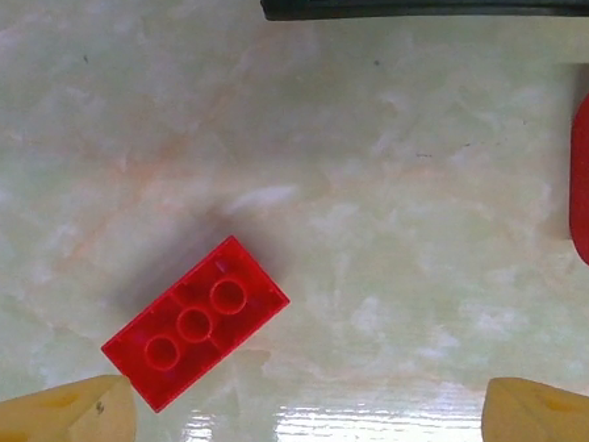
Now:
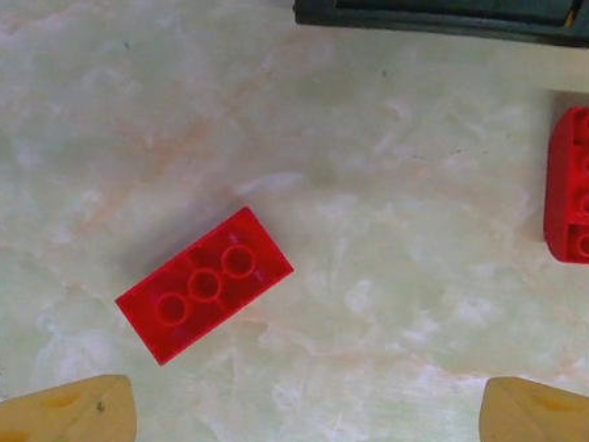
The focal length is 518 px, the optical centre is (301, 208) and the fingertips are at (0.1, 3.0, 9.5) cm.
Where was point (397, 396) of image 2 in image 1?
[416, 417]
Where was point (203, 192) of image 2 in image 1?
[186, 216]
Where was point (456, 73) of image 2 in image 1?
[460, 54]
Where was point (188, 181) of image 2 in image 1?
[170, 205]
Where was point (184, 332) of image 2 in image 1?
[178, 375]
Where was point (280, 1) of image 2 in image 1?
out of view
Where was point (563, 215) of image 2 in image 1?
out of view
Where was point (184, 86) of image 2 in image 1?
[153, 98]
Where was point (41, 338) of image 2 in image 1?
[35, 383]
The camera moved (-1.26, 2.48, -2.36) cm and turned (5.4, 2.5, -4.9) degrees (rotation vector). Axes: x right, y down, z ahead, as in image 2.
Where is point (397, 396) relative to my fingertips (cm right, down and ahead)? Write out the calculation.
In image 1: (416, 417)
Lens distortion: small
Corrected for the turn = (416, 417) rotated by (-5.4, -2.5, 4.9) degrees = (376, 483)
Shift in y = 483 - 396 = 87 px
Pixels from centre = 483 - 208 = 275 px
Depth = (focal length * move down - pixels from centre * move ahead) / shift = (518 * 2.48 - 275 * (-2.36)) / 87 = (1284.64 - (-649)) / 87 = 1933.64 / 87 = 22.2 cm
Right of the camera = (x - centre x) * depth / focal length = (397 - 301) * 22.2 / 518 = 4.1 cm
Down from the camera = (y - centre y) * depth / focal length = (396 - 208) * 22.2 / 518 = 8.1 cm
From the fingertips = (right, down, depth) - fingertips = (4.1, 8.1, 22.2) - (0.1, 3.0, 9.5) = (4.0, 5.1, 12.7) cm
Would the fingertips close on that exact spot? no
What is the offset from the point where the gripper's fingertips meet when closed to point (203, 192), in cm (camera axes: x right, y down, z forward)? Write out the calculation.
In image 1: (186, 216)
Lens distortion: small
Corrected for the turn = (186, 216) rotated by (-5.4, -2.5, 4.9) degrees = (159, 254)
Shift in y = 254 - 192 = 62 px
Pixels from centre = 254 - 208 = 46 px
Depth = (focal length * move down - pixels from centre * move ahead) / shift = (518 * 2.48 - 46 * (-2.36)) / 62 = (1284.64 - (-108.56)) / 62 = 1393.2 / 62 = 22.5 cm
Right of the camera = (x - centre x) * depth / focal length = (203 - 301) * 22.5 / 518 = -4.3 cm
Down from the camera = (y - centre y) * depth / focal length = (192 - 208) * 22.5 / 518 = -0.7 cm
From the fingertips = (right, down, depth) - fingertips = (-4.3, -0.7, 22.5) - (0.1, 3.0, 9.5) = (-4.4, -3.7, 13.0) cm
Would the fingertips close on that exact spot? no
